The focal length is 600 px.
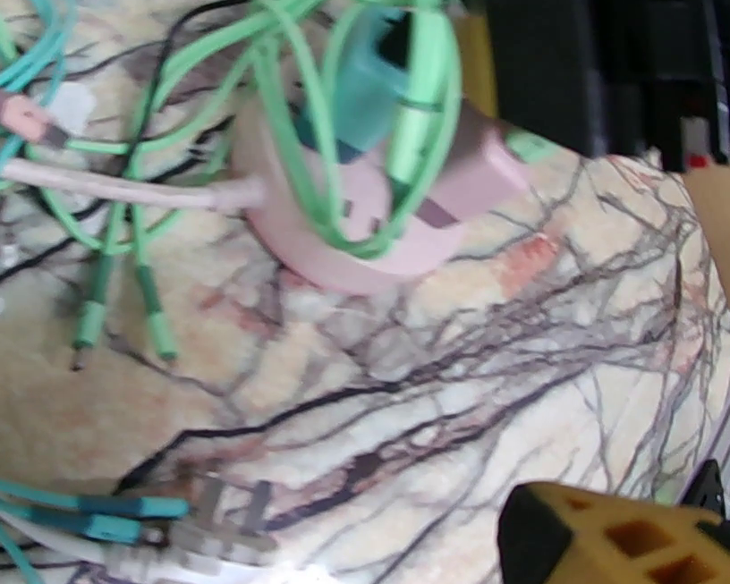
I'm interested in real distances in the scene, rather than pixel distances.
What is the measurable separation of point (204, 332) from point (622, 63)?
156 mm

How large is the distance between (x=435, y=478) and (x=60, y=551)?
0.487 ft

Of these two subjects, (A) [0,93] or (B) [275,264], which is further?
(B) [275,264]

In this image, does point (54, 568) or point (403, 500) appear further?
point (403, 500)

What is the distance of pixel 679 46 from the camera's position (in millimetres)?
116

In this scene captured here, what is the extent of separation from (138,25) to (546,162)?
0.250 meters

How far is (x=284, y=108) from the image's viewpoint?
0.619 ft

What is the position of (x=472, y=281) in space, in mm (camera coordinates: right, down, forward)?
(51, -4, 282)

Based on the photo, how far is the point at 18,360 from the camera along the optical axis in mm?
159

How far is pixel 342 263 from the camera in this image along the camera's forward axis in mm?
217

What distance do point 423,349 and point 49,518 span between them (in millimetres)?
161

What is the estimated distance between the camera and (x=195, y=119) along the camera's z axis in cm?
21.8

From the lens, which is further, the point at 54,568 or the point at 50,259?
the point at 50,259

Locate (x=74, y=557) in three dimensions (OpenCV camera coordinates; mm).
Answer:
(-83, 84, 153)

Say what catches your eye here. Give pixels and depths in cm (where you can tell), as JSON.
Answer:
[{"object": "pale pink plug block", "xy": [478, 174], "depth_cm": 18.9}, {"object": "green cable", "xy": [414, 58]}, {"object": "round pink socket", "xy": [352, 265]}]

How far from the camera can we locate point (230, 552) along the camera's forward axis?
0.504 feet

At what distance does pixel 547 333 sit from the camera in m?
0.305

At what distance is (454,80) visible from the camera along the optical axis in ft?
0.511
